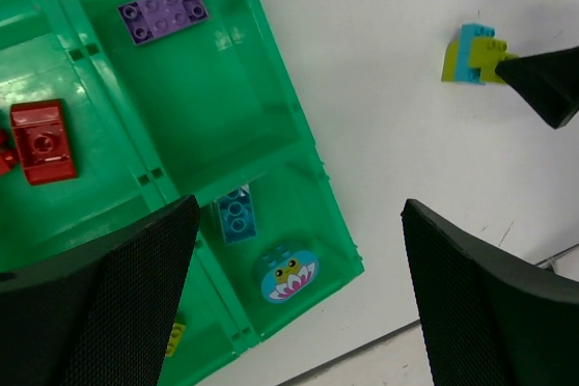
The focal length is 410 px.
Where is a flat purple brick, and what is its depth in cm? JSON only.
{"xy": [166, 9], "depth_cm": 31.8}
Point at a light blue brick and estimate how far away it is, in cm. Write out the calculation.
Position in the image: (237, 215)
Opposite edges: (220, 218), (252, 211)
Span in the image = sqrt((252 - 220)**2 + (218 - 211)**2) = 33 px
Physical span ~ 3.0 cm
Distance from the camera = focal length * physical span / span in the image = 410 * 3.0 / 33 = 37.3 cm
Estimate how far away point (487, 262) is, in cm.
8.7
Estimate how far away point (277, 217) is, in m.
0.410
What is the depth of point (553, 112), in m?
0.322
